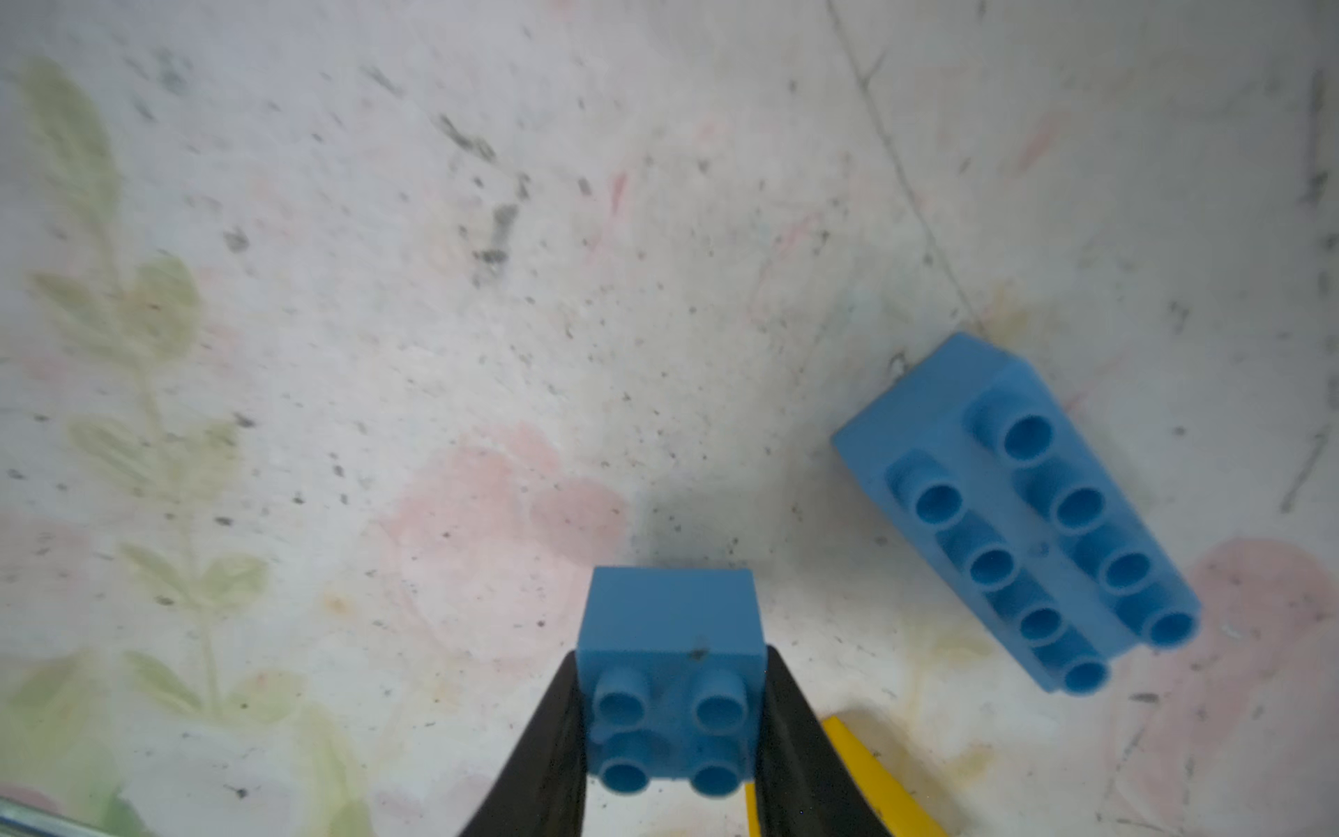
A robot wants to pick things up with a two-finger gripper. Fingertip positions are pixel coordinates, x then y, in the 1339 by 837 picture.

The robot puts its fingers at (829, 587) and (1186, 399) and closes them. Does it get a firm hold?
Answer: Yes

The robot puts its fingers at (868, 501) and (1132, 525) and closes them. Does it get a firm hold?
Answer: No

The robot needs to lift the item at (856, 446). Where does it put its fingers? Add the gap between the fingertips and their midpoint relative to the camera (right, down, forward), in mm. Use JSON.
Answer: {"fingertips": [[888, 589], [1129, 422]], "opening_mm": 55, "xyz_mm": [71, 20, 99]}

